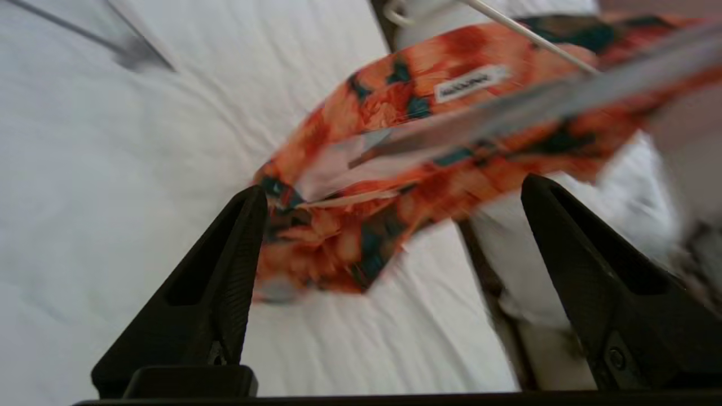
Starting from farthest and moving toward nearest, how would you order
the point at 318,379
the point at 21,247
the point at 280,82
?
the point at 280,82, the point at 318,379, the point at 21,247

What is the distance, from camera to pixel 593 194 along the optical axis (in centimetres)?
117.5

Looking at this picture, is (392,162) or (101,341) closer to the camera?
(392,162)

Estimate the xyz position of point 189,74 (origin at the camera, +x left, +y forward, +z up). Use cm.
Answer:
(28.4, 60.1, 22.1)

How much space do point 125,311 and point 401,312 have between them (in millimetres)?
430

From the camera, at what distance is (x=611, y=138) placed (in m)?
0.273

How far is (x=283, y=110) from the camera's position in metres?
0.675

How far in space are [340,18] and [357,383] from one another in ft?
2.510

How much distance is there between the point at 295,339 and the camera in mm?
547

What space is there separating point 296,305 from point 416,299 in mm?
243

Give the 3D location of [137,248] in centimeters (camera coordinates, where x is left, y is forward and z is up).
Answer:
(29.4, 47.6, -5.4)

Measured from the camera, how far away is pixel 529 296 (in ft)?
4.101

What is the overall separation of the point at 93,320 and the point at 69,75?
0.336m

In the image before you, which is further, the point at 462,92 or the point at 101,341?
the point at 101,341

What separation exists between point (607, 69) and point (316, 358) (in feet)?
1.664

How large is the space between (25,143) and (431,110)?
0.497 metres

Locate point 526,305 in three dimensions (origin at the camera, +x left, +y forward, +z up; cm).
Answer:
(-58.5, 128.3, -34.8)

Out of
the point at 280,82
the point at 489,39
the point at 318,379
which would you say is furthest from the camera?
the point at 280,82

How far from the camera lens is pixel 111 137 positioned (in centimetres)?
50.5

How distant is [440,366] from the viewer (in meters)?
0.677

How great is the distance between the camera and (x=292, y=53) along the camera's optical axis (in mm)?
730

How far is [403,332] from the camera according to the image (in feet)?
2.150
